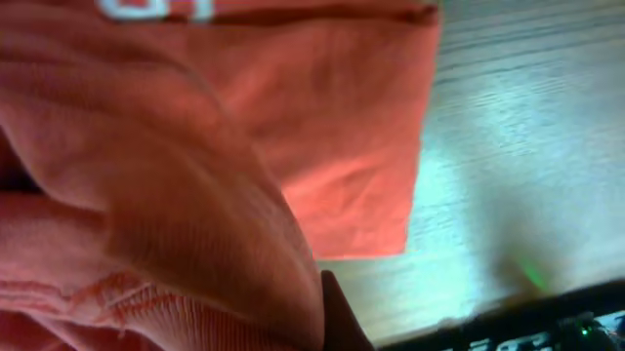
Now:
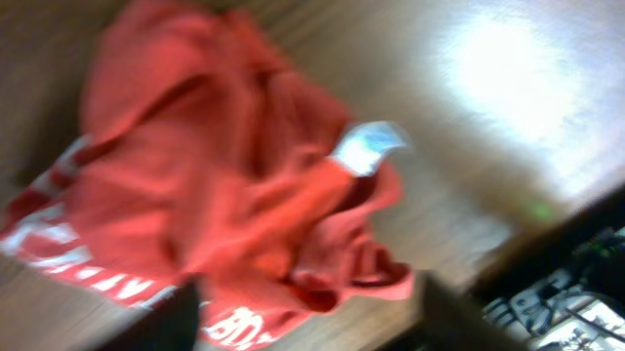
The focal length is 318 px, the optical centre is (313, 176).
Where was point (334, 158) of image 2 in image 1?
moved
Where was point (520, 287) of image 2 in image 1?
[506, 336]
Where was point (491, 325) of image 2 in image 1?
on the gripper
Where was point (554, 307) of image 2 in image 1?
out of view
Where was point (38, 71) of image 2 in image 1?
out of view
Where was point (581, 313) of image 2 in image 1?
out of view
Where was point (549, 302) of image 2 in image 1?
out of view
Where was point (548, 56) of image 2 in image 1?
out of view
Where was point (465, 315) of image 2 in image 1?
on the gripper
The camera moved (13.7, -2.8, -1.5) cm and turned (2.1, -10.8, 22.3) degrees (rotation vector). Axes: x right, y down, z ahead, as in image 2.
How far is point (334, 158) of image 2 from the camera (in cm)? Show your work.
Same point in image 1: it moved, so can't triangulate
Depth by eye ≈ 20.3 cm
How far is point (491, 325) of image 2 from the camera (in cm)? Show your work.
Same point in image 1: it moves with the camera, so can't triangulate
Depth by eye ≈ 6.3 cm
